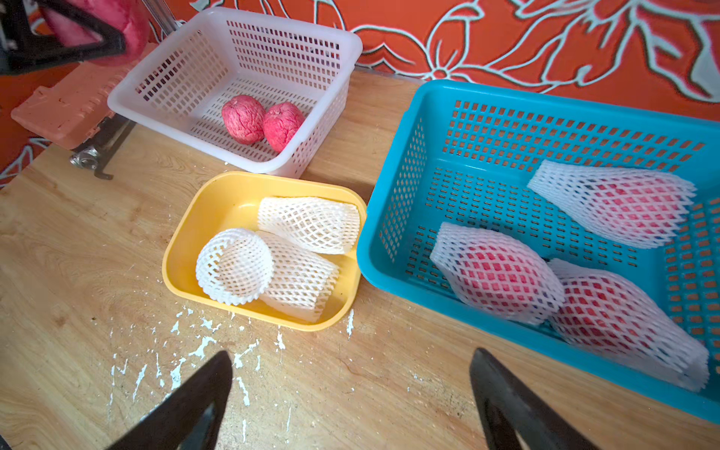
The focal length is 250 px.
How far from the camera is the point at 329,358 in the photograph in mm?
300

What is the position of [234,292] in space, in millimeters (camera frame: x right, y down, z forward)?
(-125, 72, 269)

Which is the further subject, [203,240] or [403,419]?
[203,240]

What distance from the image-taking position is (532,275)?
0.24m

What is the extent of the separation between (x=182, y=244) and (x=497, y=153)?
0.44 m

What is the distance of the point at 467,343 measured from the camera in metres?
0.29

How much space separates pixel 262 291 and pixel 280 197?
0.432 feet

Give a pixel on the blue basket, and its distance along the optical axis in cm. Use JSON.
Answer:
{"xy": [504, 95], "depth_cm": 30.0}

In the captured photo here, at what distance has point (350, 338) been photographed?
306mm

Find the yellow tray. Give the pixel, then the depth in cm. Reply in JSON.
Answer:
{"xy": [219, 210], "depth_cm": 37.5}

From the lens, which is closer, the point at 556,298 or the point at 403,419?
the point at 556,298

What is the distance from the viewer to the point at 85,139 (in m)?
0.49

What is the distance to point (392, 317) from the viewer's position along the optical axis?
1.020 ft

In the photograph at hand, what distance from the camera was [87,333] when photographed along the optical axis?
1.143 feet

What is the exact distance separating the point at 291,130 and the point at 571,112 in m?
0.36

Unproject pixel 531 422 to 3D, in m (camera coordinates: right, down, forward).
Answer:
(0.047, 0.049, 0.066)

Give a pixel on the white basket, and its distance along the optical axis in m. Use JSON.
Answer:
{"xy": [353, 51], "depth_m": 0.375}

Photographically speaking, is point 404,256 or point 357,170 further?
point 357,170

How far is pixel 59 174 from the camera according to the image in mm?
492

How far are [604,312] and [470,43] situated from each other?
0.41 m
